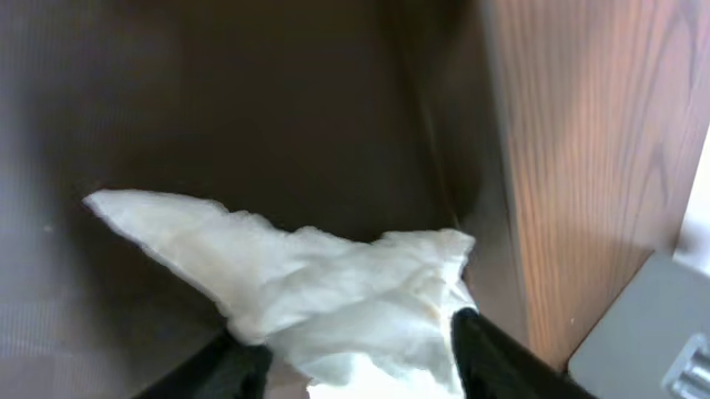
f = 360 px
Can you tell me whether the surface at (488, 102) or the surface at (184, 27) is closer to the camera?
Options: the surface at (488, 102) | the surface at (184, 27)
=> the surface at (184, 27)
Which one is closer to the lens, the surface at (625, 358) or the surface at (298, 105), in this image?
Options: the surface at (625, 358) | the surface at (298, 105)
=> the surface at (298, 105)
How far off is the tissue at (322, 289) from the surface at (488, 102)?
Options: 8.4 cm | 16.5 cm | 4.3 cm
=> 8.4 cm
